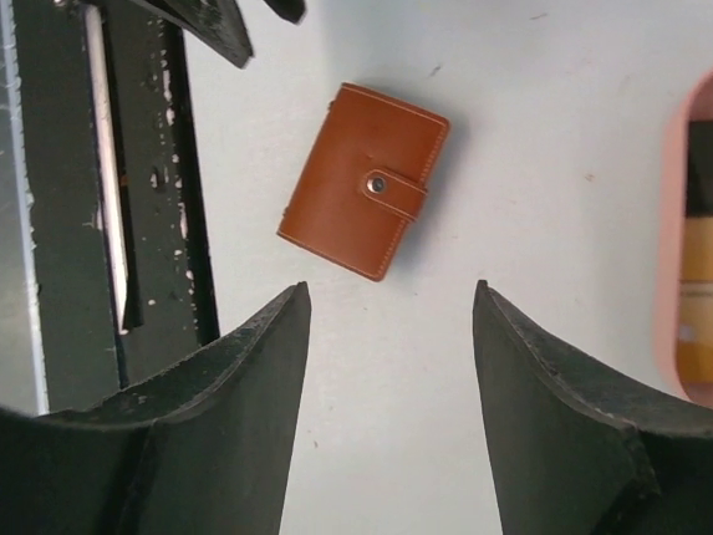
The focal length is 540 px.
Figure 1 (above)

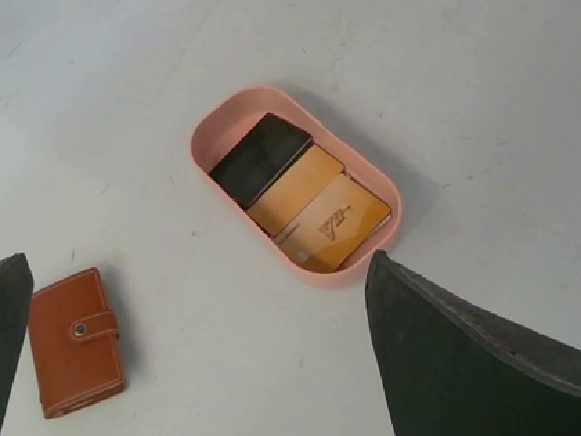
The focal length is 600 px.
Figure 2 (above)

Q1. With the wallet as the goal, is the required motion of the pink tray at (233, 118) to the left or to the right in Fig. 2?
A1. Left.

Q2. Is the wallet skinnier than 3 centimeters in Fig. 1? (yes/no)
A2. No.

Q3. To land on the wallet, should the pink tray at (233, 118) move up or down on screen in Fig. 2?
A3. Down.

